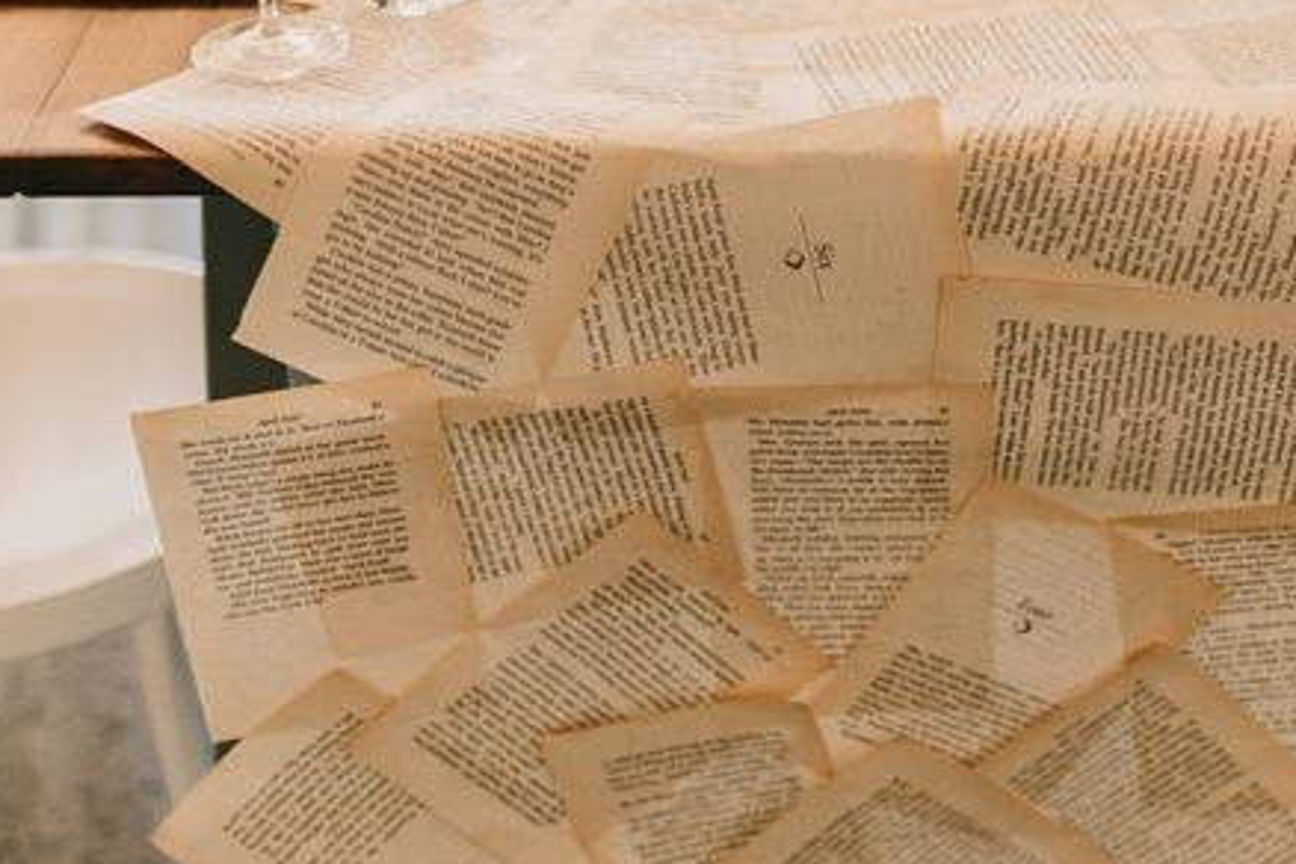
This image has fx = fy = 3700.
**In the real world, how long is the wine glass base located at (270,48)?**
0.07m

